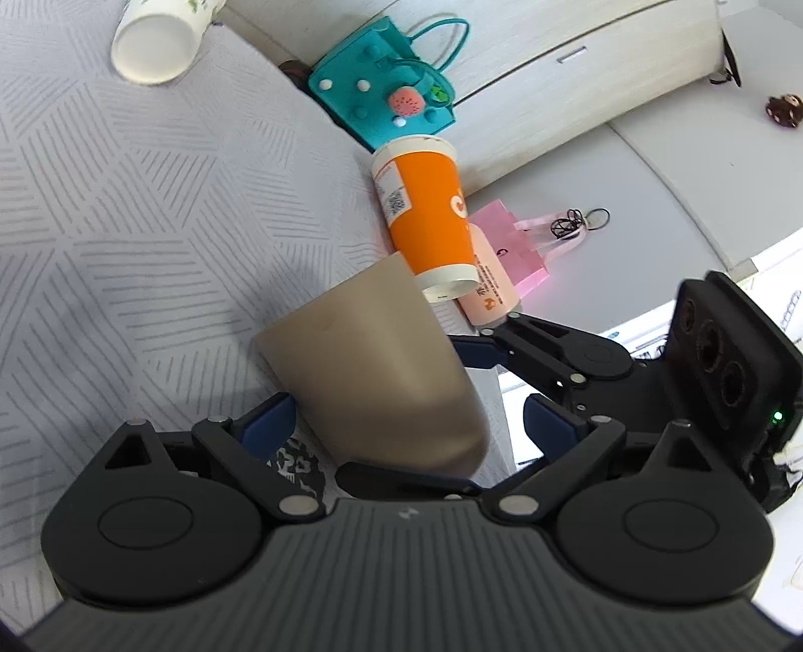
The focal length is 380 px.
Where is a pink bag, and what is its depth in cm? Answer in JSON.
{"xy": [525, 245], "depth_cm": 97.3}
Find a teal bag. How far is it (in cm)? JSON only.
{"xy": [355, 80], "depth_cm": 66.5}
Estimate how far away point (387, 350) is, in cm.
13.2
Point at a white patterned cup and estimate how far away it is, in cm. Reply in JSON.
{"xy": [157, 37], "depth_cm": 12.3}
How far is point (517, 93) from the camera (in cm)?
91.5
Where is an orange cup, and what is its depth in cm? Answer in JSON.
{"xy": [414, 170], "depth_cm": 30.3}
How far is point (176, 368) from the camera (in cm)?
12.6
